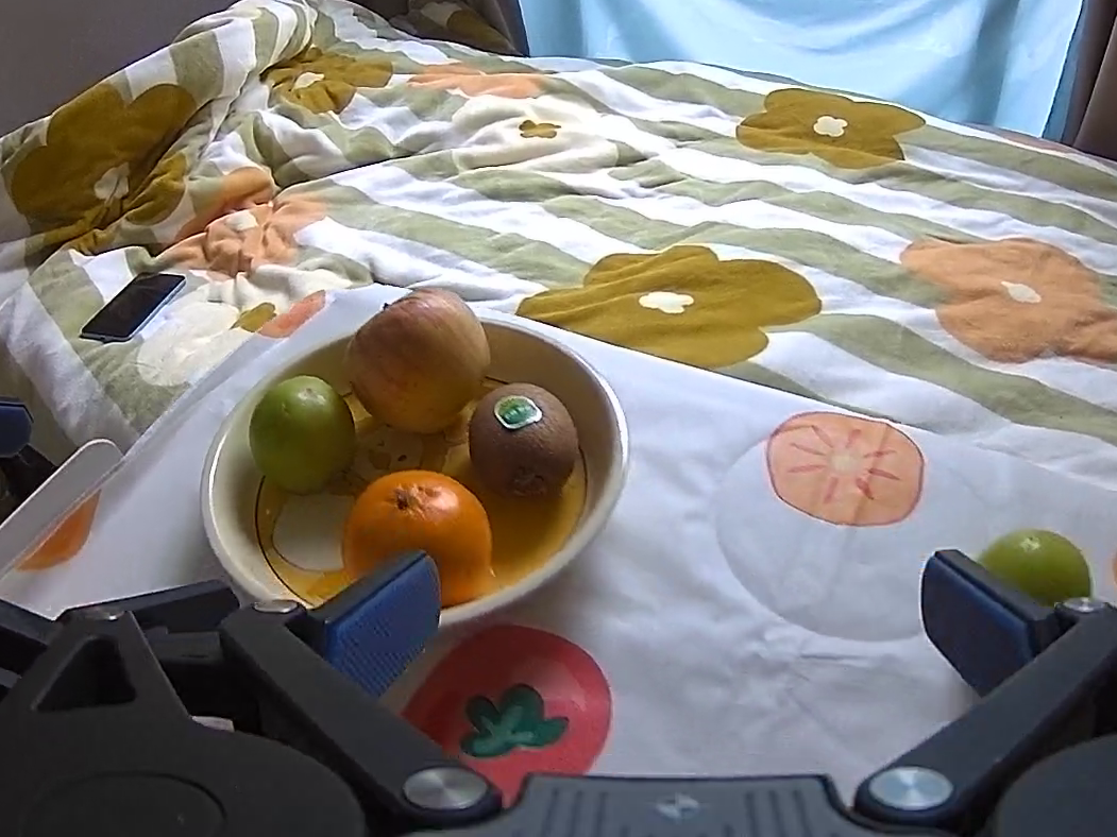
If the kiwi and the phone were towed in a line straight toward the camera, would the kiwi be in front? yes
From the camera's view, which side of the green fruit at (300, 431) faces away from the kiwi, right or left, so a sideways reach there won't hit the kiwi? left
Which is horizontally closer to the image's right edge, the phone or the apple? the apple
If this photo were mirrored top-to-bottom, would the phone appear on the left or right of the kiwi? left
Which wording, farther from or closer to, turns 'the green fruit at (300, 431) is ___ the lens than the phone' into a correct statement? closer to
